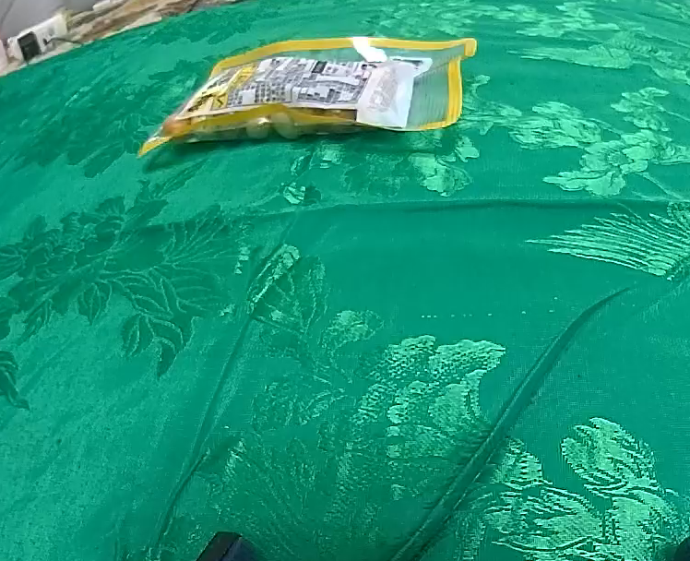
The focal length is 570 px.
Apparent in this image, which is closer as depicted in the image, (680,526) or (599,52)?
(680,526)

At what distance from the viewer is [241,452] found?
0.137 meters

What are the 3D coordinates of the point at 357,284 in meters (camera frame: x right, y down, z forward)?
(0.004, 0.001, 0.173)

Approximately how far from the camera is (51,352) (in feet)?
0.595

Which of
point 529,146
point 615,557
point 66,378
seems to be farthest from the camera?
point 529,146

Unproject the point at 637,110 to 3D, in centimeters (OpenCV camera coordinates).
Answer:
(13.5, -8.8, 24.2)

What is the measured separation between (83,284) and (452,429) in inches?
6.01

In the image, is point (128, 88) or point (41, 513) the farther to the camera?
point (128, 88)

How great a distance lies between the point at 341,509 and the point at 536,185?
13.6 cm

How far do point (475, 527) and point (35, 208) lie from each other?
26.7 cm

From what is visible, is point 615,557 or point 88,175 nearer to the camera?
point 615,557

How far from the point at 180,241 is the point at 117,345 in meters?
0.051

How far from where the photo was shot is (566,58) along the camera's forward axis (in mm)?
297

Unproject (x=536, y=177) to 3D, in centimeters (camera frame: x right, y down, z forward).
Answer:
(7.0, -4.0, 20.3)

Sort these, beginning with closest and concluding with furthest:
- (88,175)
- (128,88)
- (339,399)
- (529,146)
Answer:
(339,399), (529,146), (88,175), (128,88)

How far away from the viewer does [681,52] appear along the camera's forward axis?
307 mm

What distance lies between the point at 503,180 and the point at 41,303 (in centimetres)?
18.4

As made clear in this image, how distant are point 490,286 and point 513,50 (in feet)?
0.692

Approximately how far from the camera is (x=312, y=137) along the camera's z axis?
25.1 cm

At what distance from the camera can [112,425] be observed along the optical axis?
0.151 m

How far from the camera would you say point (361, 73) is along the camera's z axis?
247 mm

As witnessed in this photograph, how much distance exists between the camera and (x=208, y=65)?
0.369m

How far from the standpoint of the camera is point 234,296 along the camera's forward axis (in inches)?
7.11
